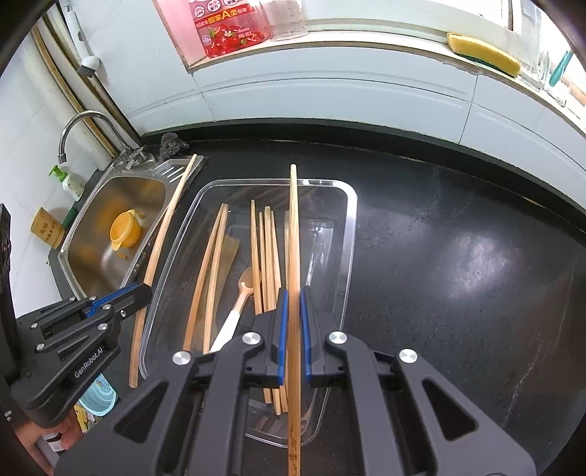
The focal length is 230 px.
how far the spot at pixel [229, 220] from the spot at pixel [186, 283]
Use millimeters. around 105mm
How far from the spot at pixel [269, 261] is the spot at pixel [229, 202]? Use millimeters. around 112mm
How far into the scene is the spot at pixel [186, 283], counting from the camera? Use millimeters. around 262mm
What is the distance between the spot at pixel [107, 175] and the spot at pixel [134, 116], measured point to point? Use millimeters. around 232mm
